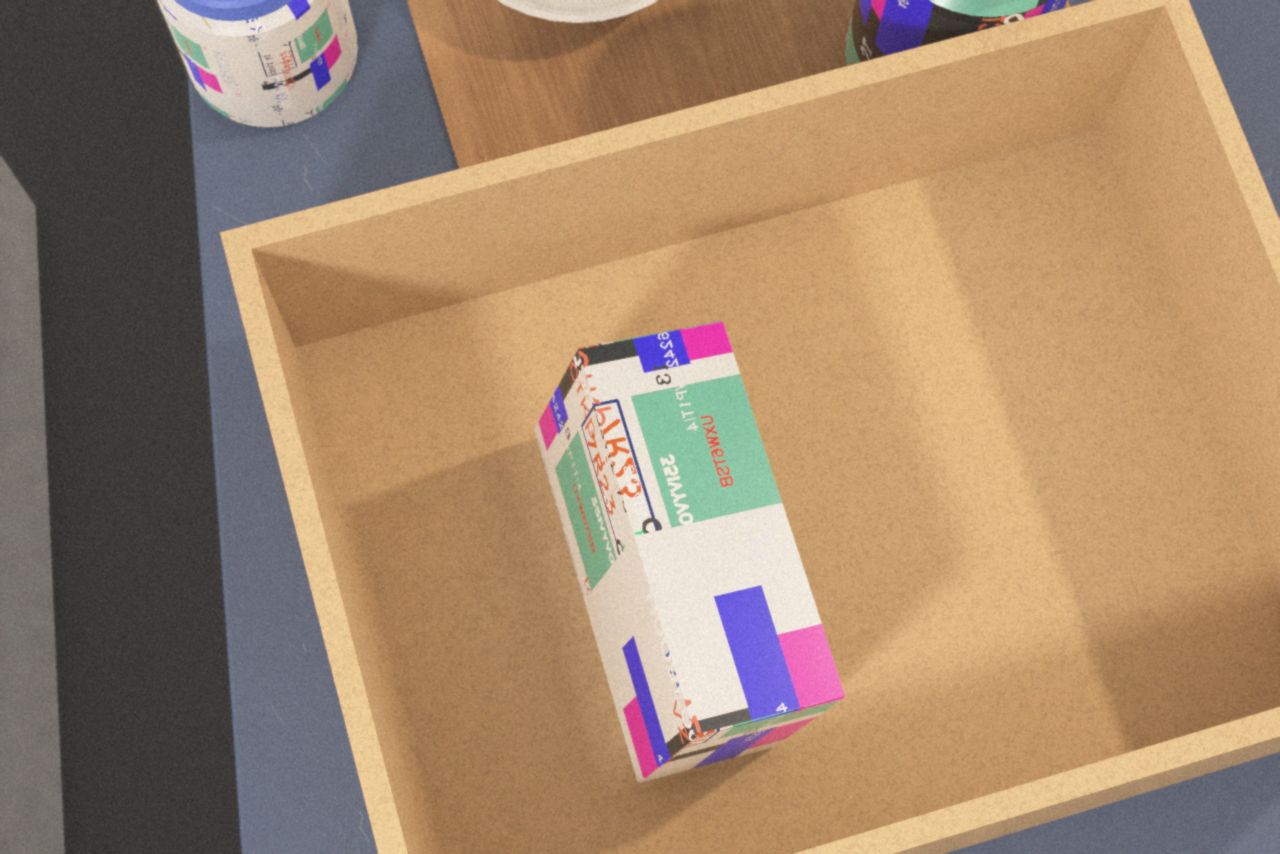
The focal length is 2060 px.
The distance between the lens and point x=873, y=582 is 887 mm.
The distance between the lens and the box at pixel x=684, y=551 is 788 mm.
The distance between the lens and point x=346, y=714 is 750 mm.
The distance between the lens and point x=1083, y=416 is 910 mm.
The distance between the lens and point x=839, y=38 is 963 mm.
